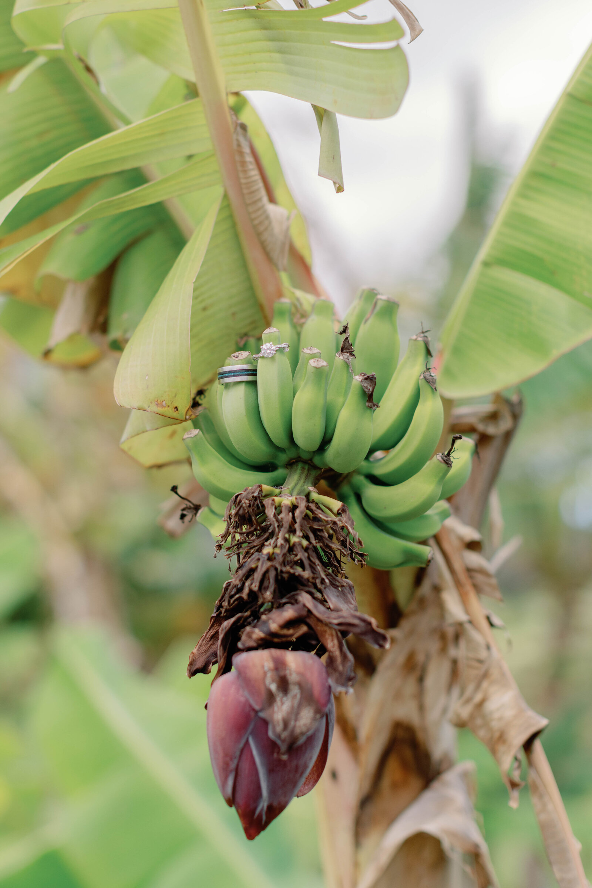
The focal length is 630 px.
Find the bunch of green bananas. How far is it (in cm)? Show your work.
Position in the image: (334, 427)
Opposite edges: (219, 374), (461, 483)
Size in pixels = sqrt((461 - 219)^2 + (483 - 374)^2) = 265 px
Real size ≈ 17.0 cm
Depth = focal length * real size / size in pixels = 630 * 17.0 / 265 = 40.4 cm
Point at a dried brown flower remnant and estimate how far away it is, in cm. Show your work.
Position in the image: (287, 586)
Opposite edges: (281, 499), (335, 691)
Size in pixels = sqrt((335 - 281)^2 + (691 - 499)^2) = 199 px
Real size ≈ 10.1 cm
Depth = focal length * real size / size in pixels = 630 * 10.1 / 199 = 32.0 cm
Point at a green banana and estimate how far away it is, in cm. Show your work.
Position in the image: (275, 391)
Opposite edges: (270, 327), (279, 446)
Size in pixels = sqrt((279 - 270)^2 + (446 - 327)^2) = 119 px
Real size ≈ 7.4 cm
Depth = focal length * real size / size in pixels = 630 * 7.4 / 119 = 39.2 cm
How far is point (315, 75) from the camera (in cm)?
38.4
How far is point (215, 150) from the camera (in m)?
0.447
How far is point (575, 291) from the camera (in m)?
0.504
